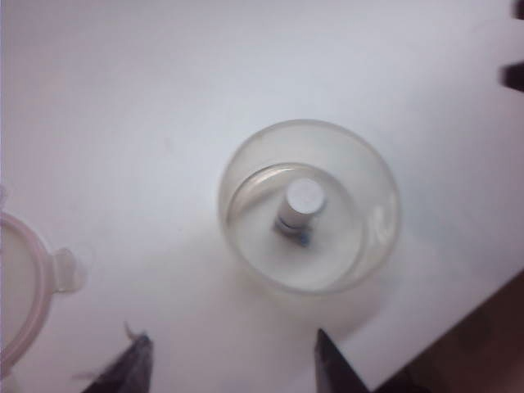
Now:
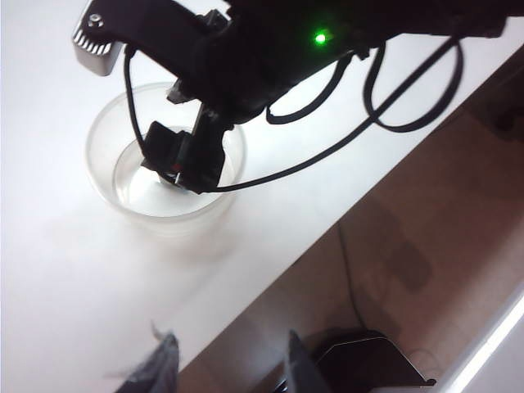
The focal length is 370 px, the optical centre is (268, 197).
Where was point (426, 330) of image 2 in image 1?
out of view
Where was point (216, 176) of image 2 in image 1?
moved
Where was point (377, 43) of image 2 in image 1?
moved
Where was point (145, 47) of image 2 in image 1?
moved
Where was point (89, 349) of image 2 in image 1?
out of view
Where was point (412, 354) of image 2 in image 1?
out of view
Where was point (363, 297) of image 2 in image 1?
hidden
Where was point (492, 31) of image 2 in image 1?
moved
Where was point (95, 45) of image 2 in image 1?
moved
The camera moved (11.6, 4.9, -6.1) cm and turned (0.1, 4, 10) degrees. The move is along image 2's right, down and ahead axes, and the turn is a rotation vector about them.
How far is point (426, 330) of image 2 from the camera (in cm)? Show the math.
Same point in image 1: out of view, so can't triangulate
Estimated depth ≈ 112.9 cm
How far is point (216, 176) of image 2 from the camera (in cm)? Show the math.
Same point in image 1: it moved, so can't triangulate
Estimated depth ≈ 28.5 cm
